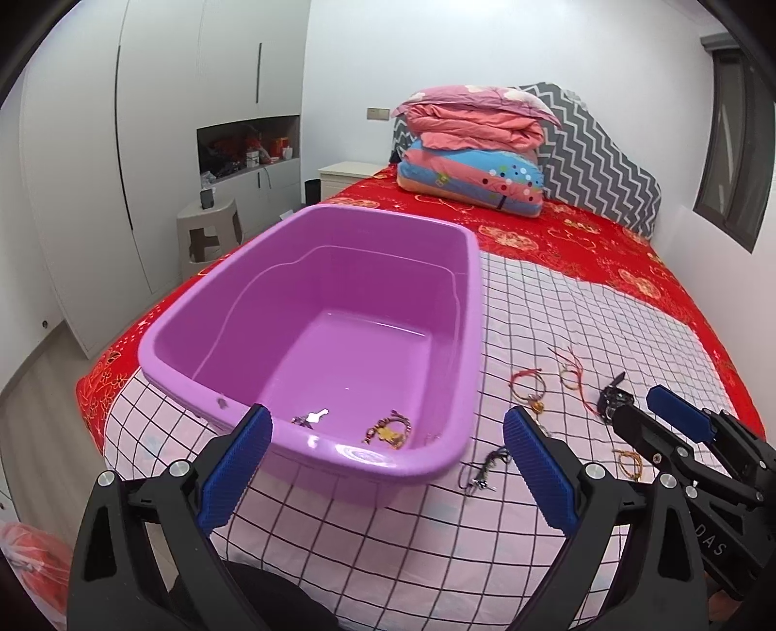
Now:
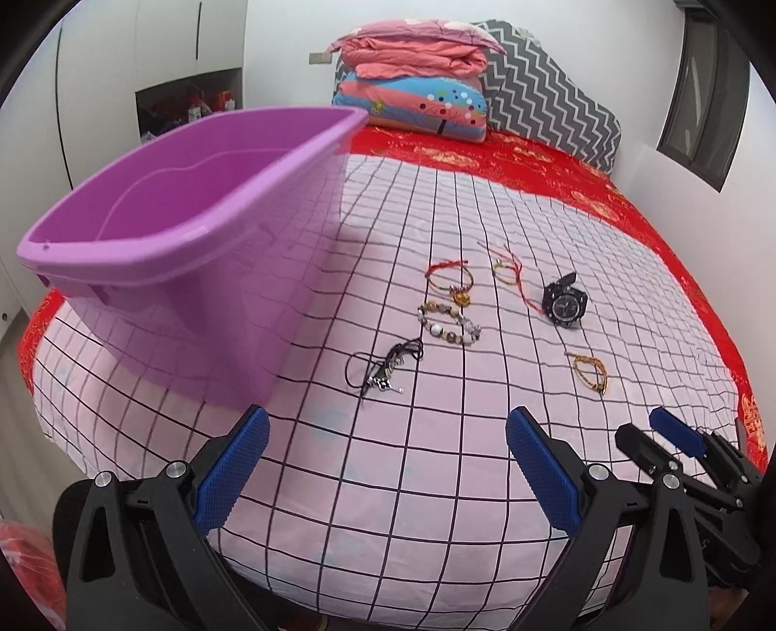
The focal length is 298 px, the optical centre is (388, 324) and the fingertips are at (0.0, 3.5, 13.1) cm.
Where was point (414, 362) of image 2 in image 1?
[504, 465]
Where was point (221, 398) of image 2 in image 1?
[352, 497]
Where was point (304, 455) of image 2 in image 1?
[424, 540]
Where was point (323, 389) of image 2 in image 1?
[438, 490]
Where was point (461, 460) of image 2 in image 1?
[536, 539]
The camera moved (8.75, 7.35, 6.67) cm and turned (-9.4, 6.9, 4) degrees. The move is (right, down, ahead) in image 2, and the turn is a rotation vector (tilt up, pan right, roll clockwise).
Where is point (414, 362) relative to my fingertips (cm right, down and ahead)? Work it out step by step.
Match in image 1: (504, 465)
Lens distortion: too large to triangulate
Estimated depth ≈ 29.5 cm
Right of the camera = (x - centre x) · depth / focal length = (414 - 388) · 29.5 / 298 = 2.6 cm
Down from the camera = (y - centre y) · depth / focal length = (362 - 324) · 29.5 / 298 = 3.8 cm
Offset = (right, down, depth) - fingertips = (2.6, 3.8, 29.5) - (0.0, 3.5, 13.1) = (2.6, 0.3, 16.4) cm
Between the fingers? no
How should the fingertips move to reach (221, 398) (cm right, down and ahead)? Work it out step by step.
Match in image 1: (352, 497)
Lens distortion: too large to triangulate
Estimated depth ≈ 21.6 cm
Right of the camera ≈ -14.0 cm
Down from the camera ≈ 6.2 cm
Offset = (right, down, depth) - fingertips = (-14.0, 6.2, 21.6) - (0.0, 3.5, 13.1) = (-14.0, 2.7, 8.5) cm
Between the fingers? no
